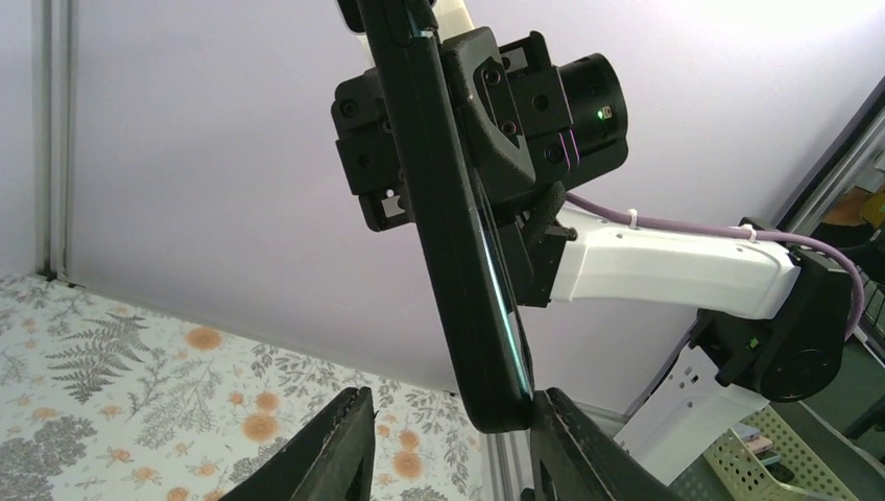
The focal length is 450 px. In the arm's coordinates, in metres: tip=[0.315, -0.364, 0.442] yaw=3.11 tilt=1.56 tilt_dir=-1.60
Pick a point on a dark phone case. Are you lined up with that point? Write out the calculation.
Dark phone case: at (493, 375)
Going straight down, the gripper lands at: (453, 412)
Offset right in the image ≈ 0.005 m
Offset up in the image ≈ 0.002 m
Image right, in the arm's axes = (cos(yaw), sin(yaw)) = (cos(3.11), sin(3.11)) = (-1.000, 0.032)
Image up, in the arm's axes = (-sin(yaw), cos(yaw)) = (-0.032, -1.000)
Move = offset right * image right + offset up * image up = 0.005 * (-1.000, 0.032) + 0.002 * (-0.032, -1.000) = (-0.005, -0.002) m
New position = tip + move = (0.315, -0.364) + (-0.005, -0.002) = (0.310, -0.366) m
Length of the move = sqrt((-0.005)^2 + (-0.002)^2) = 0.005 m
Lined up (within 0.02 m)? 0.005 < 0.02, so yes
